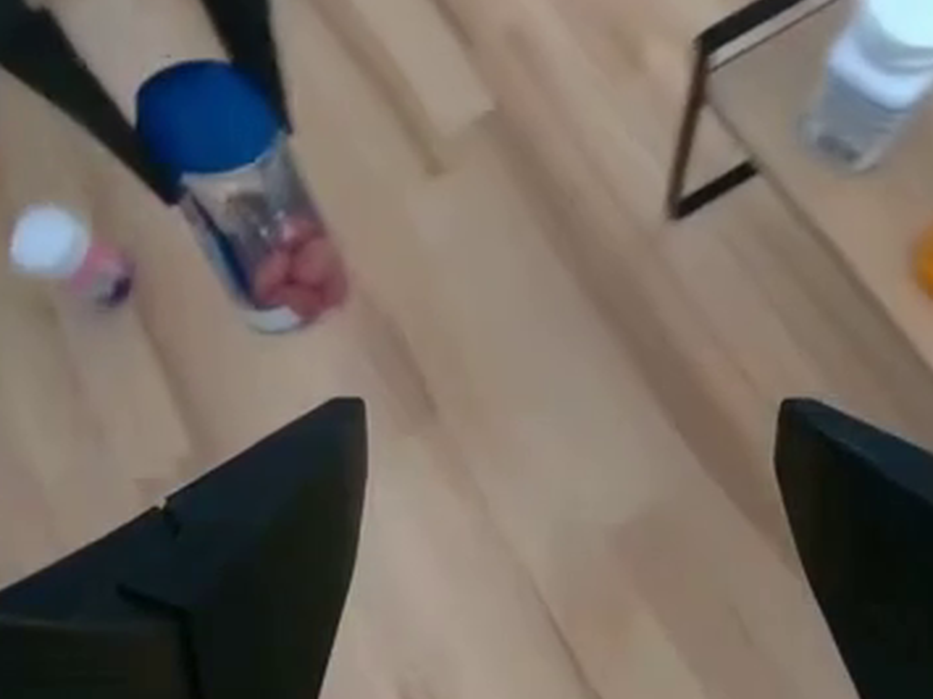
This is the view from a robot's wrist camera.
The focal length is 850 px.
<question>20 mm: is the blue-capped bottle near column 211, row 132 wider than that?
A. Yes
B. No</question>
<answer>A.</answer>
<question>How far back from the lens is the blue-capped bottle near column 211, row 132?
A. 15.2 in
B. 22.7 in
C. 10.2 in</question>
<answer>C.</answer>
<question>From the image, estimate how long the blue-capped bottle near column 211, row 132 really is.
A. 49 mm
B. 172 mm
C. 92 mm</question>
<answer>C.</answer>
